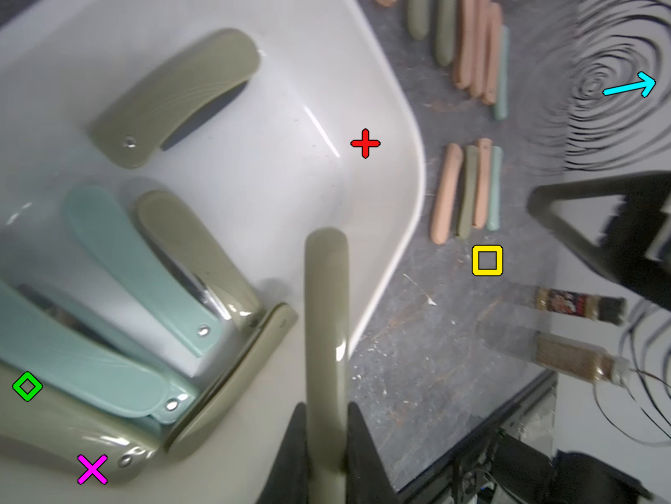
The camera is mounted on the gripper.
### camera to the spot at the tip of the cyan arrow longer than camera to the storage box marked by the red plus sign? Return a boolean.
true

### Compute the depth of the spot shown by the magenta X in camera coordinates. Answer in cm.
The camera is 11.9 cm from the spot shown by the magenta X.

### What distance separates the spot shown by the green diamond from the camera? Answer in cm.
Roughly 10.5 cm from the viewpoint.

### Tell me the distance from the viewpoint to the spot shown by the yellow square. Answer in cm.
Roughly 38.6 cm.

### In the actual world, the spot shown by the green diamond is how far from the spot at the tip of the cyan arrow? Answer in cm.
approx 84.0 cm

